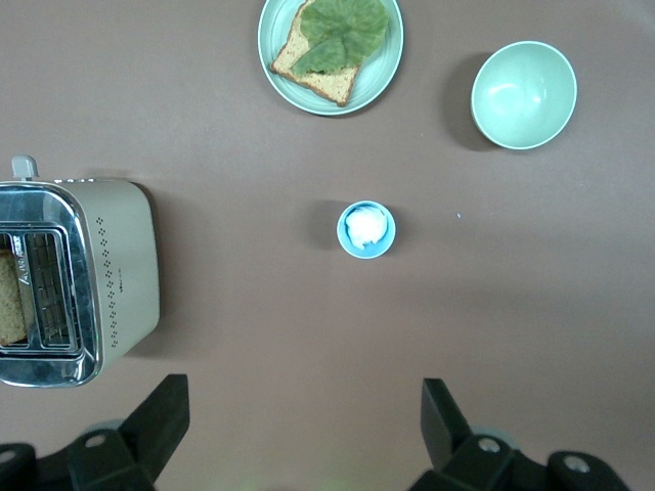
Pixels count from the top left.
Query: Looking at this photo, is pixel (101, 193) or pixel (373, 402) farther from where the picture was taken?
Result: pixel (373, 402)
Query: I want to know how far pixel (143, 293) is from the camera. In inches, please.
Result: around 22.7 in
Query: please estimate depth for pixel (335, 305)
In inches, please.
Result: around 25.0 in
Query: How far away does pixel (247, 244) sit from the point where this was shot (inches)?
Result: around 24.5 in
Query: Distance of pixel (101, 193) relative to pixel (434, 335) (inches)?
Result: around 20.6 in
Query: Pixel (181, 297) to pixel (143, 293), how far (inches)?
Result: around 3.0 in
Query: How far does pixel (434, 335) lie from the point of view of this shot (inches)?
Result: around 25.1 in
Query: Pixel (373, 402) and pixel (247, 244): distance (inches)?
Result: around 13.2 in
